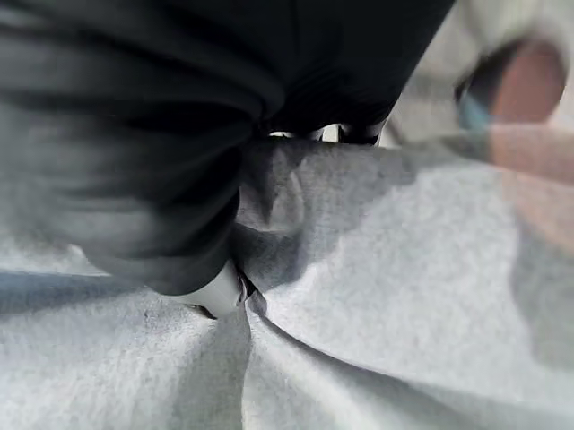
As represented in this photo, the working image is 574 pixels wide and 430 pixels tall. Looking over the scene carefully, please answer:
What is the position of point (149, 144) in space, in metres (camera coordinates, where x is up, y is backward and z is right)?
(0.025, -0.085, -0.037)

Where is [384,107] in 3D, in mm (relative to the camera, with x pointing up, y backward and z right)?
(31, -72, 28)

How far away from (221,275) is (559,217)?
0.310ft

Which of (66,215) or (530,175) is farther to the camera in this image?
(66,215)

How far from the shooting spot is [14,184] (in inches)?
3.85

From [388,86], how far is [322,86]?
14mm

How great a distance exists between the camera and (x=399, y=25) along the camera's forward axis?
4.4 centimetres

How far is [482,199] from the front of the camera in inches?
3.05

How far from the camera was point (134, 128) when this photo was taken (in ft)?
0.203

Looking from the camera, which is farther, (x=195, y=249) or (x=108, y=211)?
(x=108, y=211)

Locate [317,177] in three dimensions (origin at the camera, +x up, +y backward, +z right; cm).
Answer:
(1.6, -8.7, 1.4)

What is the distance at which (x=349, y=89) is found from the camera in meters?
0.063

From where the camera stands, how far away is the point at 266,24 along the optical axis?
4.2cm

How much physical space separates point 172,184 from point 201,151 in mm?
12

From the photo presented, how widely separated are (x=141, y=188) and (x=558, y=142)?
117 millimetres

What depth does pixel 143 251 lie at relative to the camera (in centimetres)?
7.8

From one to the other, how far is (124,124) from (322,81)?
4.5 cm

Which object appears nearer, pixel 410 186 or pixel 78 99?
pixel 78 99

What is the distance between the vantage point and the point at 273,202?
0.085 m

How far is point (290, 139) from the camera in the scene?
87 mm

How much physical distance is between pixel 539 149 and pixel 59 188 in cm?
14.1
